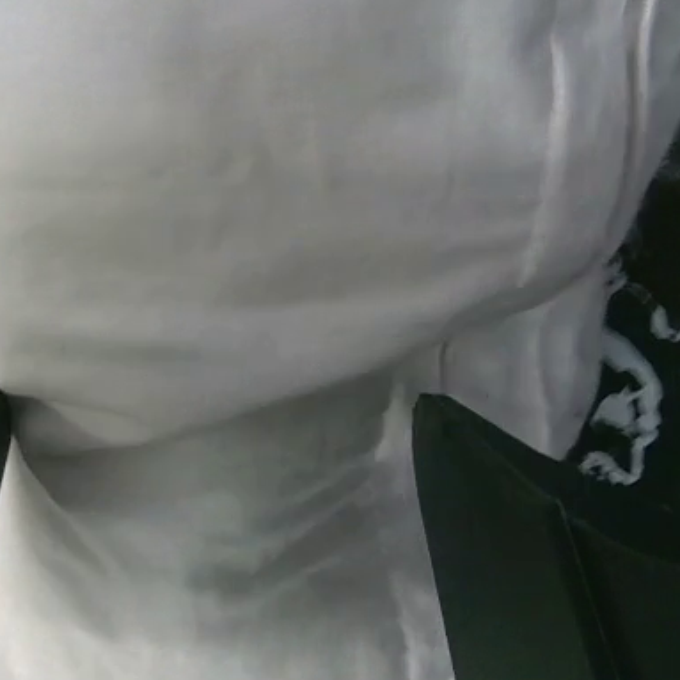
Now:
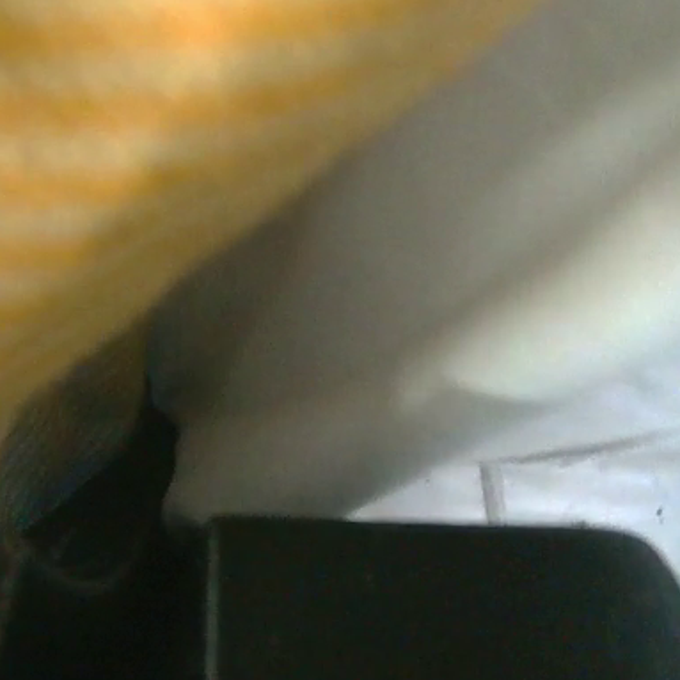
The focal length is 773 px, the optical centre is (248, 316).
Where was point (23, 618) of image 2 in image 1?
on the gripper
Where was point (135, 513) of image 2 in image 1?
on the gripper
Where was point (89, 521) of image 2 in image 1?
on the gripper
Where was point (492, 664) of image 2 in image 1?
on the gripper
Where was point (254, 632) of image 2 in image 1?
on the gripper
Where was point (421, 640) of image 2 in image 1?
on the gripper
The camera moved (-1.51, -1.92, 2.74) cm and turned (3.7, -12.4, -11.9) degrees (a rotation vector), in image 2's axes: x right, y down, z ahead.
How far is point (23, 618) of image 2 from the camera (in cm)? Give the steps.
Match in image 1: it moves with the camera, so can't triangulate
Depth ≈ 4.0 cm
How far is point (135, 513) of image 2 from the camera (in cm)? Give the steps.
Match in image 1: it moves with the camera, so can't triangulate
Depth ≈ 8.5 cm
